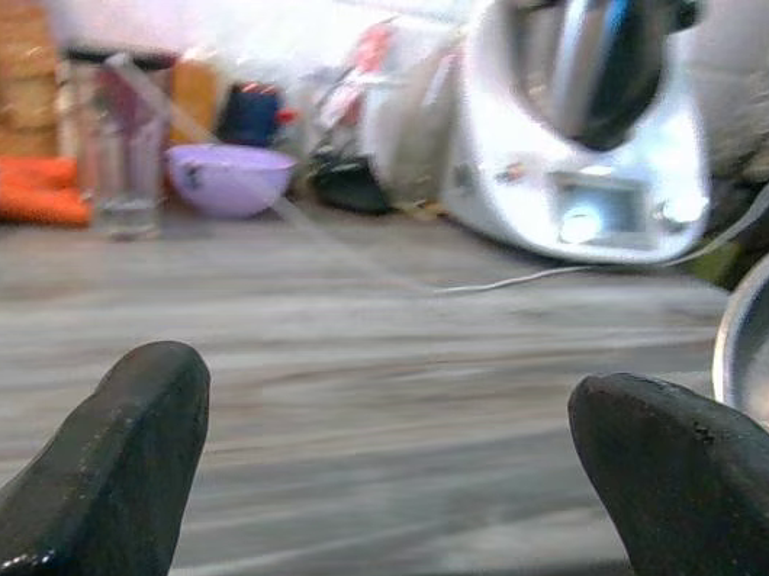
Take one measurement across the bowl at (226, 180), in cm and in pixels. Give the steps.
Real size ≈ 12.2 cm
Edges: (170, 178), (287, 184)
Size in pixels = sqrt((287 - 170)^2 + (184 - 178)^2) = 117 px
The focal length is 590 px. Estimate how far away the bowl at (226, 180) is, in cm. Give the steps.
Depth = focal length * real size / size in pixels = 590 * 12.2 / 117 = 61.5 cm
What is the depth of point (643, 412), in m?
0.085
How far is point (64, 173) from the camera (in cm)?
60.1
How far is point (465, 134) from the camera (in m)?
0.645
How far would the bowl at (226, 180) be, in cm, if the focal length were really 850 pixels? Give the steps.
Depth = focal length * real size / size in pixels = 850 * 12.2 / 117 = 88.6 cm
